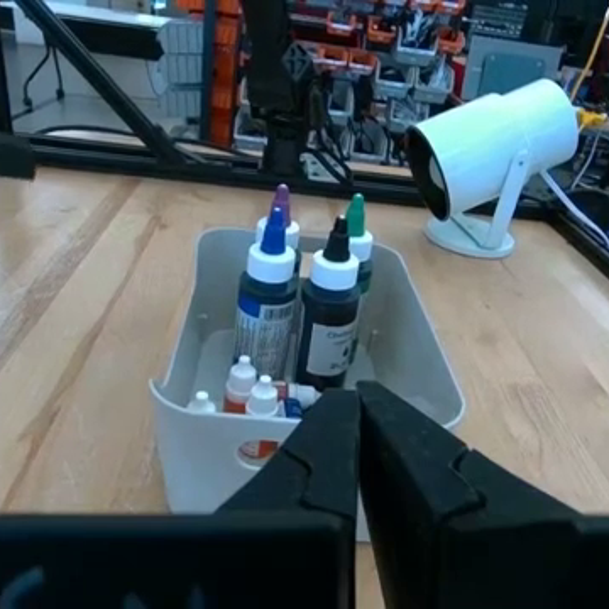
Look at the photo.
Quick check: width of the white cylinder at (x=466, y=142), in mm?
roughly 82 mm
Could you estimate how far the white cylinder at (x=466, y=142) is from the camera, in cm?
roughly 54.2 cm
